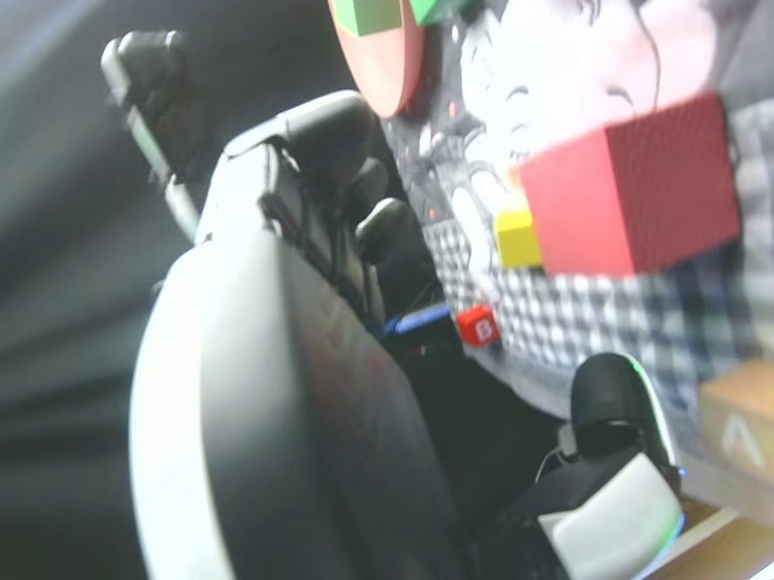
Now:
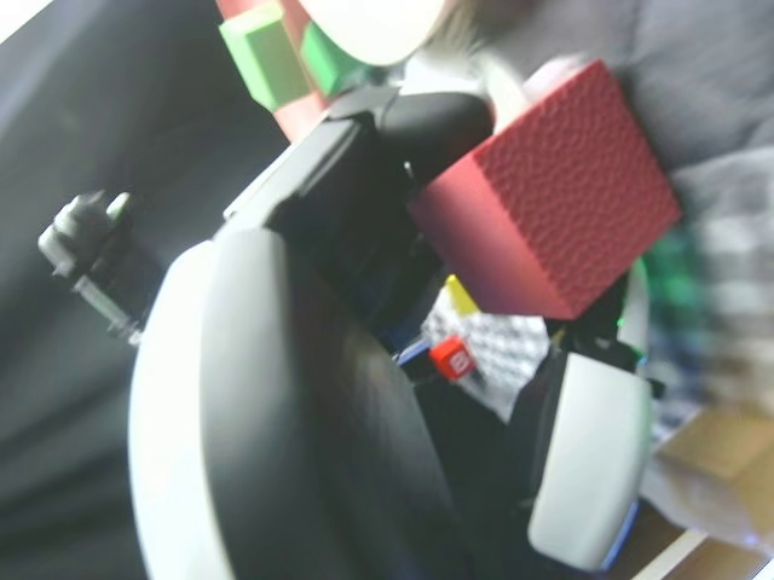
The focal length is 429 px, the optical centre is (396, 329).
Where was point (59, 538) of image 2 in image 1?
[59, 450]
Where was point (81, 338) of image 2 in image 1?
[105, 257]
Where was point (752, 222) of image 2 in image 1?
out of view
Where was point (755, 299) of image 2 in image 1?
out of view
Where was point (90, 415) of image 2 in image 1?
[103, 335]
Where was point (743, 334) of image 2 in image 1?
out of view
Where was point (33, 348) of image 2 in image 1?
[57, 260]
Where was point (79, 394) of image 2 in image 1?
[95, 312]
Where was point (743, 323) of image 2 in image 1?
out of view
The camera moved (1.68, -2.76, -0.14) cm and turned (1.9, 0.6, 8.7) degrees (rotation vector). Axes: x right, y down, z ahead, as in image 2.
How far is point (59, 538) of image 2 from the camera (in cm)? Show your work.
Same point in image 1: (59, 450)
Lens distortion: too large to triangulate
Depth by eye ≈ 51.6 cm
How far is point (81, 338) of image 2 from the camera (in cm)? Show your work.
Same point in image 1: (105, 257)
Lens distortion: too large to triangulate
Depth by eye ≈ 49.4 cm
